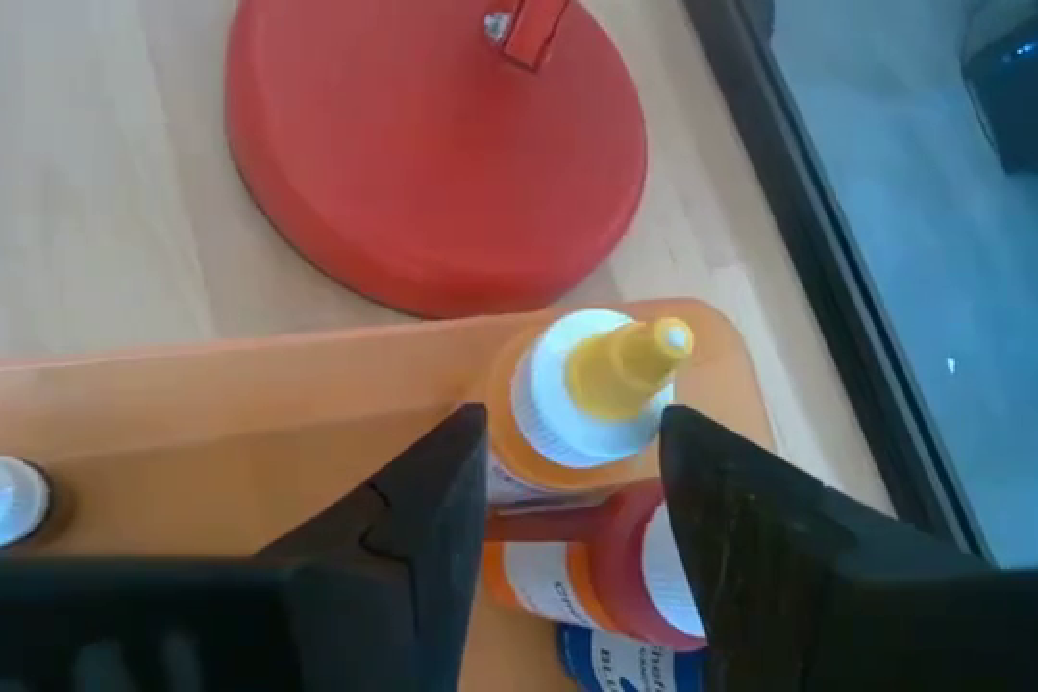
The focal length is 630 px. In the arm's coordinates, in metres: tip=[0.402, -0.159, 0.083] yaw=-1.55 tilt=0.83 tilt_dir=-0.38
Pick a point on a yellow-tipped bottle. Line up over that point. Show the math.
Yellow-tipped bottle: at (577, 406)
Where the gripper would land: (577, 451)
Offset right in the picture ≈ -0.003 m
Offset up in the picture ≈ 0.007 m
Picture right, in the arm's axes = (cos(yaw), sin(yaw)) = (cos(-1.55), sin(-1.55)) = (0.021, -1.000)
Picture up, in the arm's axes = (-sin(yaw), cos(yaw)) = (1.000, 0.021)
Move = offset right × picture right + offset up × picture up = -0.003 × (0.021, -1.000) + 0.007 × (1.000, 0.021) = (0.007, 0.003) m
Target = tip + move = (0.402, -0.159) + (0.007, 0.003) = (0.409, -0.156) m
Length of the move = √(0.007² + 0.003²) = 0.008 m
Lined up before the move (within 0.02 m)? 0.008 < 0.02, so yes
